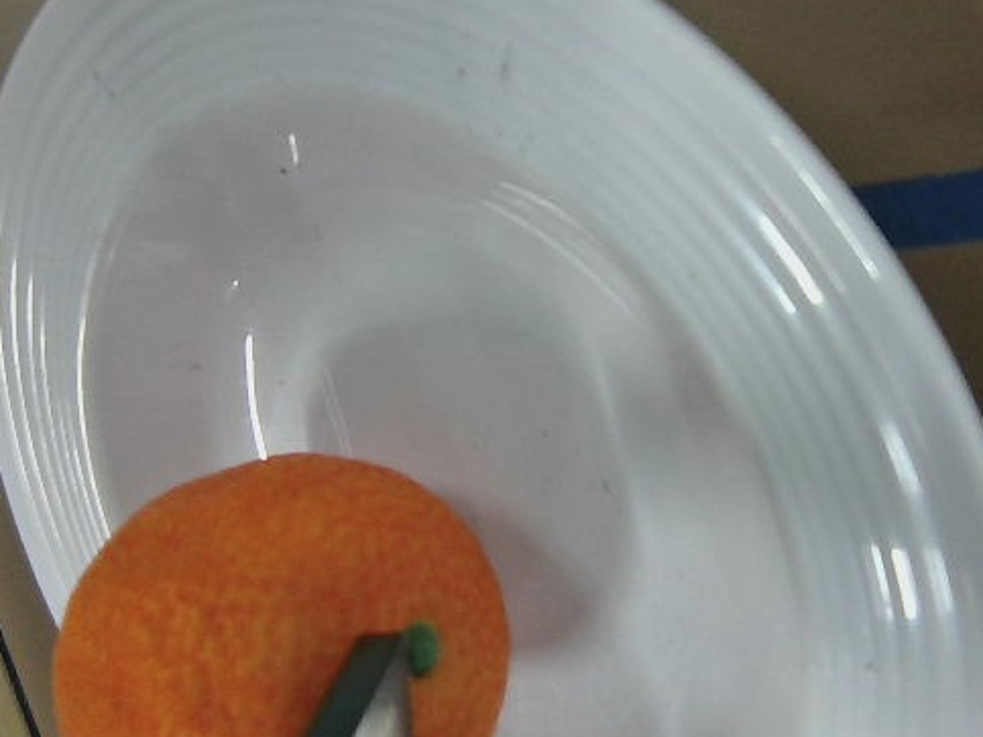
### Side offset from my fingertips to the white round plate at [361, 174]? A rough figure will do.
Probably 6 cm left.

### How far does the orange sit to either side of the jaws? A rough figure will do.
7 cm left, approximately.

### Which direction along the image's vertical axis must the gripper shift to point at the white round plate?
It's up.

